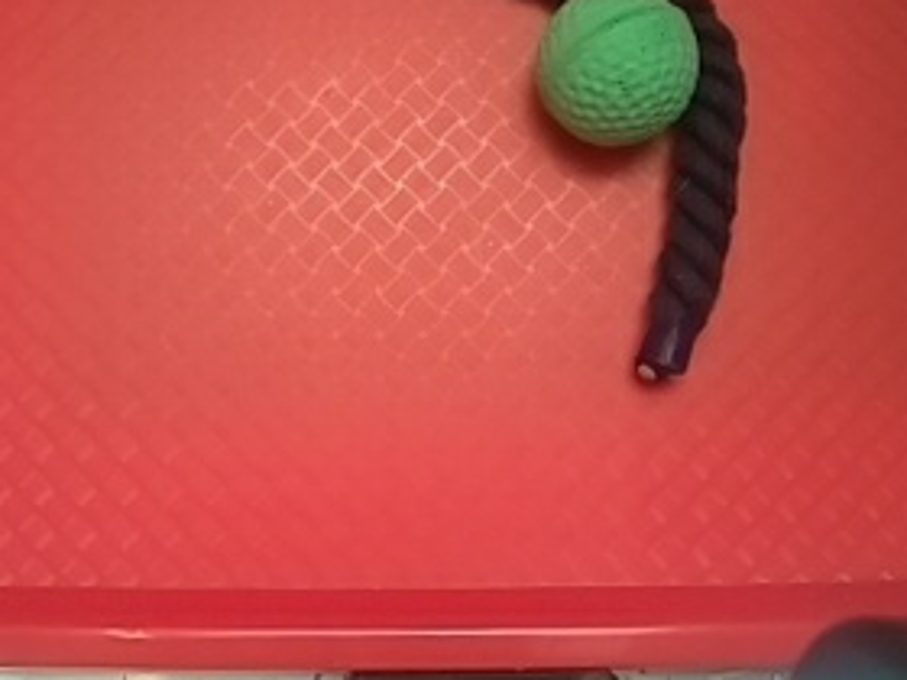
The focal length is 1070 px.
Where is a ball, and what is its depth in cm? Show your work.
Location: (617, 66)
Endpoints: (539, 66), (698, 66)
Size in the image = 698 - 539 = 159 px
Physical size: about 4.0 cm
Depth = focal length * physical size / size in the image = 1070 * 4.0 / 159 = 26.9 cm
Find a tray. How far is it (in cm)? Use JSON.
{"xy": [1, 357], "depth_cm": 29.5}
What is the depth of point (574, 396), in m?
0.290
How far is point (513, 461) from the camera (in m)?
0.288
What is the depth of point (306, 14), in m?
0.303
